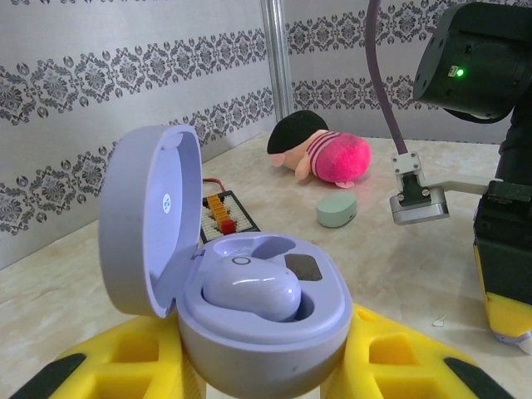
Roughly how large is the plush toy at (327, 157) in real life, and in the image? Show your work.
Actual span ≈ 16.5 cm
Edge pixels: (274, 128), (360, 176)
Span in the image = √((360 - 274)² + (176 - 128)²) = 98 px
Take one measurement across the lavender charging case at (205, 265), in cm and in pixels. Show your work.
Actual span ≈ 6.0 cm
Edge pixels: (106, 172), (325, 378)
Span in the image = √((325 - 106)² + (378 - 172)²) = 301 px
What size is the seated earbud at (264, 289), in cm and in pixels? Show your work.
Actual span ≈ 2.1 cm
Edge pixels: (206, 274), (300, 299)
Span in the image = √((300 - 206)² + (299 - 274)²) = 97 px
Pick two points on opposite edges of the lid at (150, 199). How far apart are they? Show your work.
Actual span ≈ 4.0 cm
Edge pixels: (145, 314), (154, 127)
Span in the image = √((154 - 145)² + (314 - 127)²) = 187 px
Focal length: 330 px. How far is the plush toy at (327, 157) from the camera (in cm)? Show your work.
Distance = focal length × actual span / span in the image = 330 × 16.5 / 98 = 55.6 cm
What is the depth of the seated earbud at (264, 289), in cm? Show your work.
Distance = focal length × actual span / span in the image = 330 × 2.1 / 97 = 7.1 cm
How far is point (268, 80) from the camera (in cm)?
81.9
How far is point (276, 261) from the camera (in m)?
0.088
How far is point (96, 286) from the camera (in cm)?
36.7
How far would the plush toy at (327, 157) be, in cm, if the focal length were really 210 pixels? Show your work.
Distance = focal length × actual span / span in the image = 210 × 16.5 / 98 = 35.4 cm
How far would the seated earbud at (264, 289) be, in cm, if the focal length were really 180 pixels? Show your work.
Distance = focal length × actual span / span in the image = 180 × 2.1 / 97 = 3.9 cm
